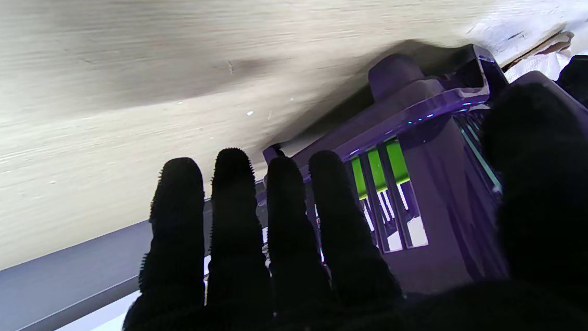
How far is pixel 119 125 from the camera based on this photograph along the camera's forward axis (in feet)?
0.56

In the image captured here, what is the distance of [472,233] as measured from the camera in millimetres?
197

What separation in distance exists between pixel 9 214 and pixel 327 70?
0.937ft

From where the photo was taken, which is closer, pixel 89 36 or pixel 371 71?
pixel 89 36

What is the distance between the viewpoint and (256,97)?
218mm

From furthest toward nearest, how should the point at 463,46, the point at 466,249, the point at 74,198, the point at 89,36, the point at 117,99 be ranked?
the point at 463,46 > the point at 74,198 > the point at 466,249 > the point at 117,99 > the point at 89,36

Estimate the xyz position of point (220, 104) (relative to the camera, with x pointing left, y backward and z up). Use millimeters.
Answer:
(53, -202, 44)

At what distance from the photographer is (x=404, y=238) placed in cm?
22.4

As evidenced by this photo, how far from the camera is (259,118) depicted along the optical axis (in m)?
0.26

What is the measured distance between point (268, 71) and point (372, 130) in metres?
0.11

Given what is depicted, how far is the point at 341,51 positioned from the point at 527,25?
303 millimetres

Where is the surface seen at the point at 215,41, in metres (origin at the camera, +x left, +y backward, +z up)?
(0.039, -0.136, 0.061)

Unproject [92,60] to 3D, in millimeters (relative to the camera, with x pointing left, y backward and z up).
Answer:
(84, -114, 44)

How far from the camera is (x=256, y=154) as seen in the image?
1.265ft

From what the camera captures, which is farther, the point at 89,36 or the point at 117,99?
the point at 117,99

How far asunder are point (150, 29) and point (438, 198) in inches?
8.40

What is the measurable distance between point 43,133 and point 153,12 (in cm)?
9.9

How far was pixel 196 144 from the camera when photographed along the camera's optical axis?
25.8 cm

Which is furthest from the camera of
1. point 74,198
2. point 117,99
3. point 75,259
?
point 75,259

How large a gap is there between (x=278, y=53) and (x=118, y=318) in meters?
0.55

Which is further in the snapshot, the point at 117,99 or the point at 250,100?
the point at 250,100

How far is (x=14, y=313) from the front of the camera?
0.45 meters

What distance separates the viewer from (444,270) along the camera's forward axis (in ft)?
0.66
